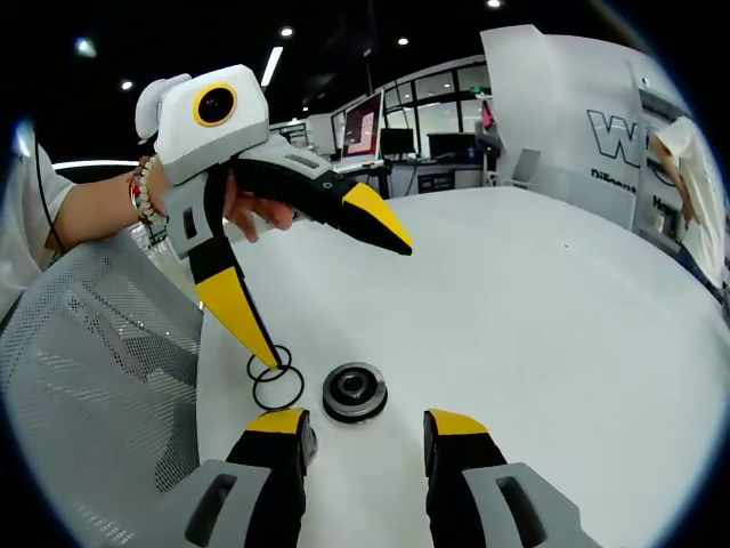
Measured from the camera, the closer of point (492, 223) and point (346, 499) is point (346, 499).
Point (495, 201) lies at roughly 25 in from the camera.
Comparing point (530, 125) with point (364, 316), the nearer to the camera is point (364, 316).
Relative to the camera, point (276, 128) sits at a depth of 166 in.
The distance between the camera and point (292, 360) comes out to 8 in.
distance from point (530, 125) to point (495, 201) is roughly 71 in
